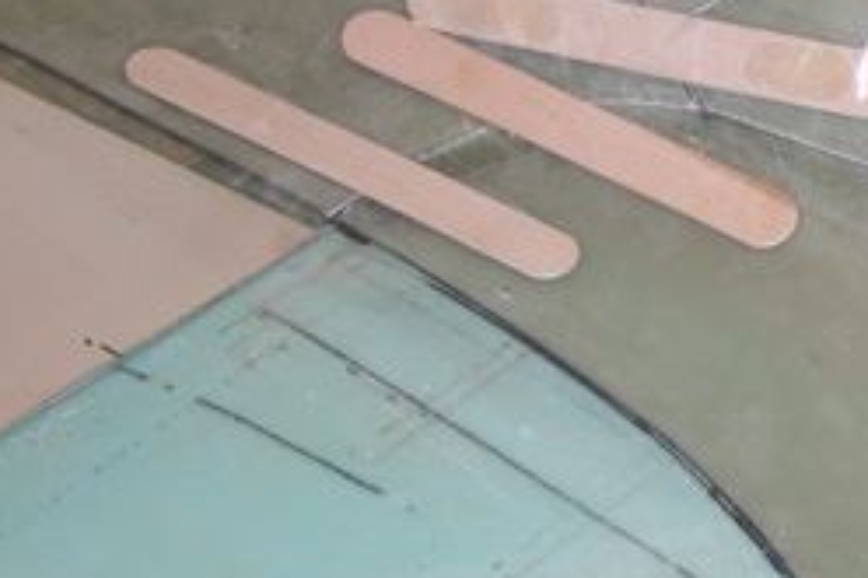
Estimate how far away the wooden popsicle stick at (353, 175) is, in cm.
143.2
